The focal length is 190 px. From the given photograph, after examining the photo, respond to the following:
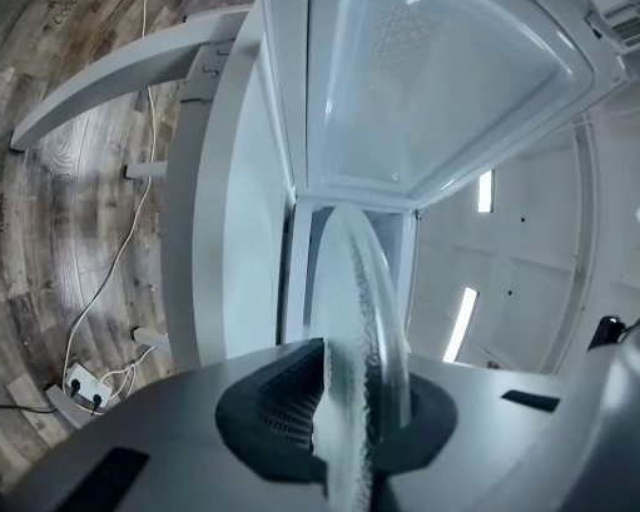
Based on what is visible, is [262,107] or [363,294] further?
[262,107]

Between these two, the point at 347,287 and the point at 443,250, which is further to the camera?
the point at 443,250

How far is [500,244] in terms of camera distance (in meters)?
2.23

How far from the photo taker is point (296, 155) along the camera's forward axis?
21.1cm

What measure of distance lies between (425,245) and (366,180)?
4.79 meters

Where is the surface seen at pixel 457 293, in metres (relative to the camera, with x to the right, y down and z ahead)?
(2.608, 0.752, 3.073)

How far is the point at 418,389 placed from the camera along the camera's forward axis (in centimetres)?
5.5

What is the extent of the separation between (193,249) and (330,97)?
0.15m

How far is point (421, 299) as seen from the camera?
164.98 inches

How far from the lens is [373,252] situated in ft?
0.29

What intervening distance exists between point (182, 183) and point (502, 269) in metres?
3.53

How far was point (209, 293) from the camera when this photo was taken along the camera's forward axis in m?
0.11

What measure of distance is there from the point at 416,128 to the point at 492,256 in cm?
348.3

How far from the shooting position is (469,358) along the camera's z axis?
242.8 cm

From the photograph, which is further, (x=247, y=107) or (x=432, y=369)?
(x=247, y=107)

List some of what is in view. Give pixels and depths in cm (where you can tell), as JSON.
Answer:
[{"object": "open door", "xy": [430, 61]}, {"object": "plate", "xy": [361, 337], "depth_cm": 7.7}]

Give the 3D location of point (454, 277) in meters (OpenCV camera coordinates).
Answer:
(2.643, 0.455, 3.241)

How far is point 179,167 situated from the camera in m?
0.12
